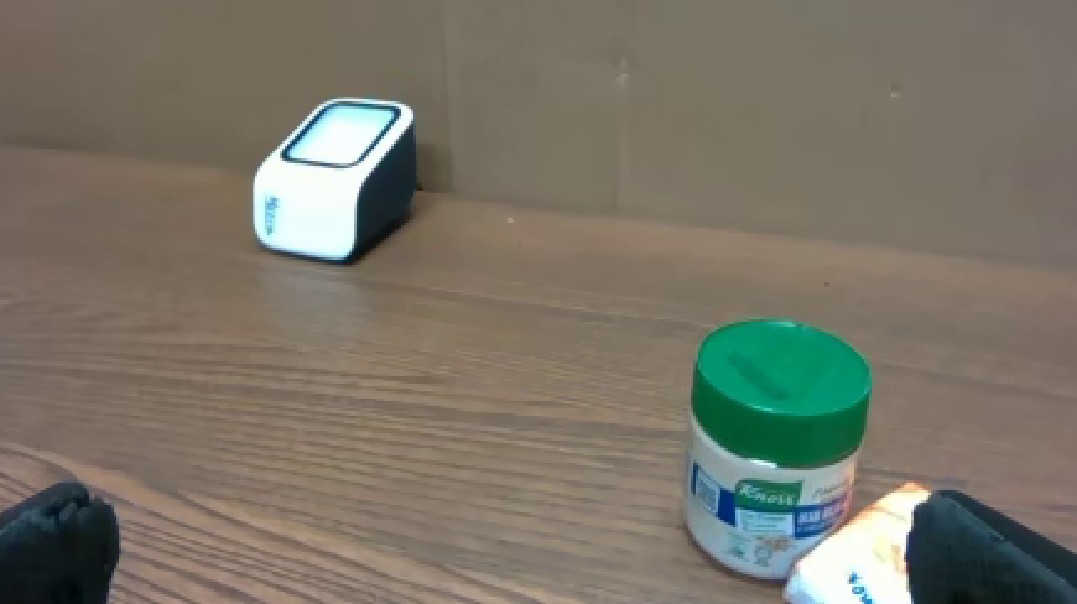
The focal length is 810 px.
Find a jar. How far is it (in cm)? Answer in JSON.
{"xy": [778, 399], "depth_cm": 29.0}
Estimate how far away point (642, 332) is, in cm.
48.9
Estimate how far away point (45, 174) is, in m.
0.773
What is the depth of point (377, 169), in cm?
58.2
